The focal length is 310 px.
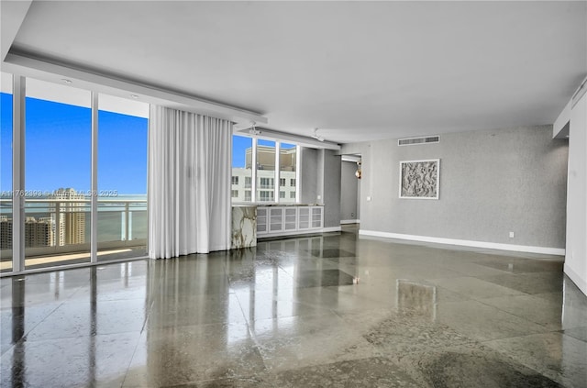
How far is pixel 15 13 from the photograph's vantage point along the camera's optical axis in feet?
9.09

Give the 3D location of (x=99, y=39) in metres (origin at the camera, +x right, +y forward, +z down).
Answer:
(-2.20, 3.54, -1.74)

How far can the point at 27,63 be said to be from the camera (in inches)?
154

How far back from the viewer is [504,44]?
138 inches

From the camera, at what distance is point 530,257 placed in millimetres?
6863

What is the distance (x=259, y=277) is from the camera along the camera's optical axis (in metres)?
4.80

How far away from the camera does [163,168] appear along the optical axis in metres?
6.03

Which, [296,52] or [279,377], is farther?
[296,52]

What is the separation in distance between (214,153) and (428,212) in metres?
6.29

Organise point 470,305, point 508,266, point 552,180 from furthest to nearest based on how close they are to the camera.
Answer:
point 552,180 → point 508,266 → point 470,305

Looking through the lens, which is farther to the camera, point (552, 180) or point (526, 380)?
point (552, 180)

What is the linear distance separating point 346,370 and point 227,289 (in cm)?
230

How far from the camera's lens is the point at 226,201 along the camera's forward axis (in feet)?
23.1

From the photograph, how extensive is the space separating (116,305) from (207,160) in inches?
146

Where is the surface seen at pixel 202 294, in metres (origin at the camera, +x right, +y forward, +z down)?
(-1.16, 3.95, 1.28)

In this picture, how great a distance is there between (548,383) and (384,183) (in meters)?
8.25

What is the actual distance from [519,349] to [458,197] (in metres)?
6.61

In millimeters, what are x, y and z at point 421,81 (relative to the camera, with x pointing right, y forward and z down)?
(1934, 4719, -1705)

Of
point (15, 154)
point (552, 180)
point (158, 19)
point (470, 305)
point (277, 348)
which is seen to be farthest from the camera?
point (552, 180)

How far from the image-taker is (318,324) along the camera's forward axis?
3080 mm

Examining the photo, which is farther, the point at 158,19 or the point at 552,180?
the point at 552,180

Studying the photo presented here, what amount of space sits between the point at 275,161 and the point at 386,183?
3671mm

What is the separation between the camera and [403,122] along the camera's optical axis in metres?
7.58
